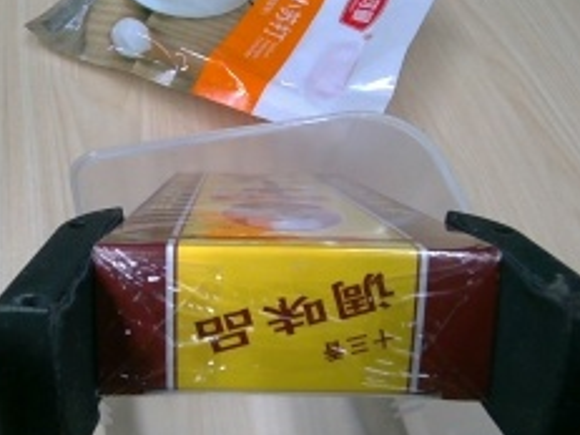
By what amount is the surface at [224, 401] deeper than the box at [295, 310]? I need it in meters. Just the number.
0.157
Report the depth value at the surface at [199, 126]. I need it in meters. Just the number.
0.299
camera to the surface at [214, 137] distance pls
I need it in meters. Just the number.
0.190
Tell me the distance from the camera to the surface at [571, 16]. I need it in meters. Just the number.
0.402
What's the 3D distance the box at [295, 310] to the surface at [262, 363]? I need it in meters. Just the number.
0.009
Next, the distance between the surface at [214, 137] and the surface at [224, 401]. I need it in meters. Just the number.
0.114
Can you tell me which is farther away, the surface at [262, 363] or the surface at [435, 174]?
surface at [435, 174]
